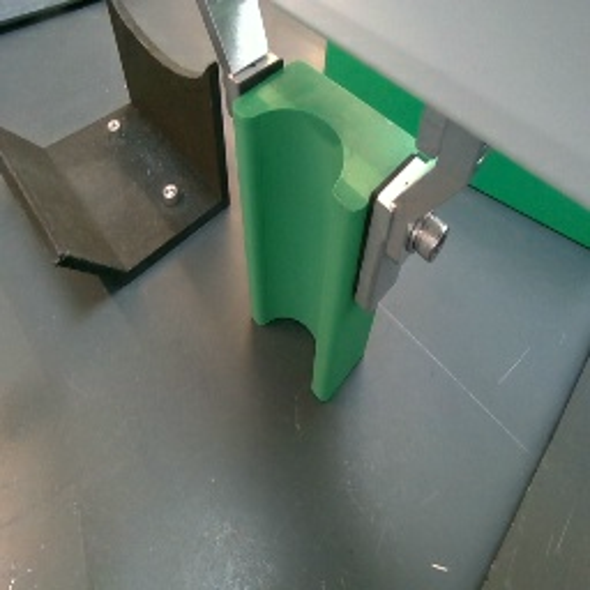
From where this photo was taken, how far away is the spot at 67,91? Answer in centimeters.
30.7 cm
From where this photo was taken, how far away is the spot at 180,492? Answer in centimeters.
16.2 cm
From where this photo was taken, how far away is the spot at 411,72? Answer in centimeters.
7.1 cm
From where this photo was taken, how far away is the spot at 56,40? Answer in centimeters.
34.5 cm
From where this photo was taken, how far away is the spot at 369,229? Answer in centimeters.
11.3 cm
